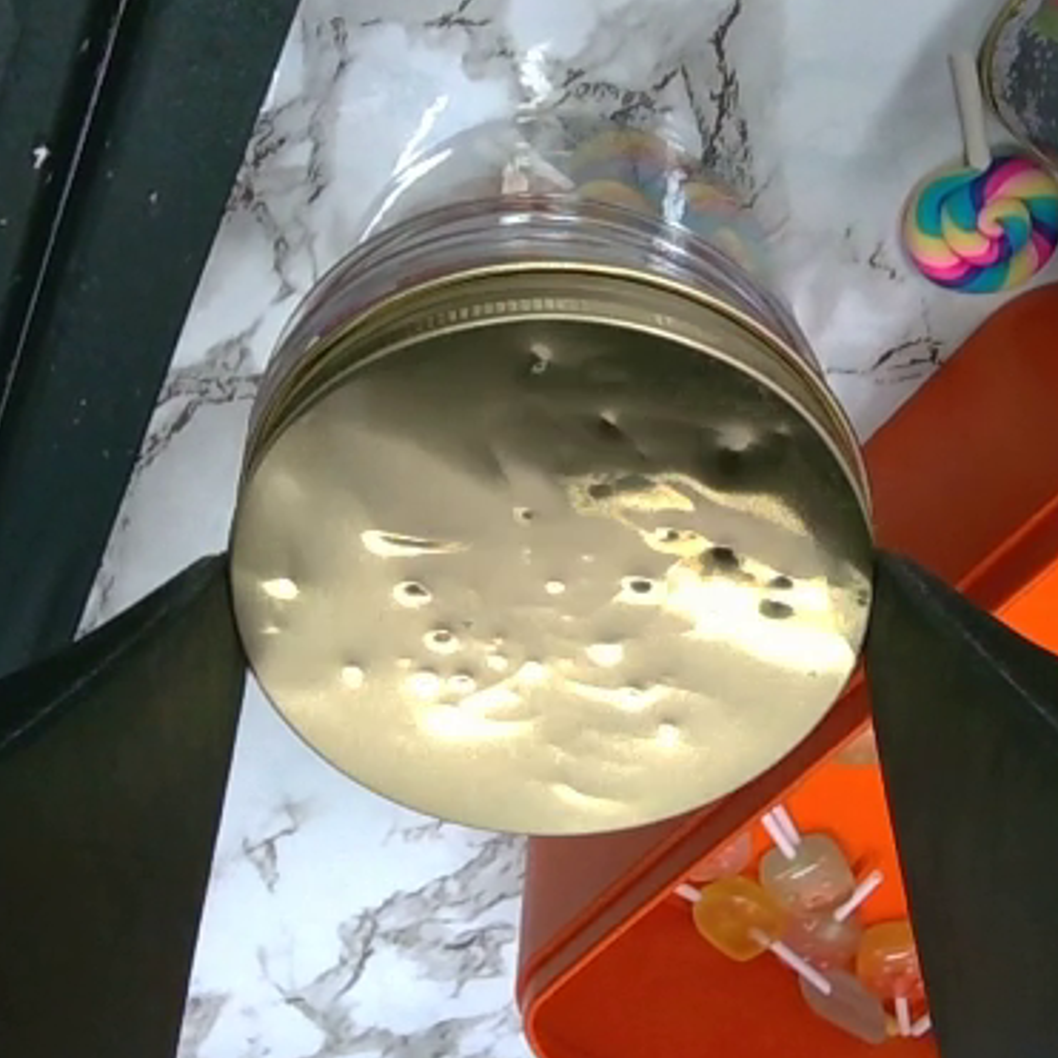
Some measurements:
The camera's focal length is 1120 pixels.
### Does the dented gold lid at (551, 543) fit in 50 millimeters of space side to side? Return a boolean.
False

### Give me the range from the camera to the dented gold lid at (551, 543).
Looks like 136 millimeters.

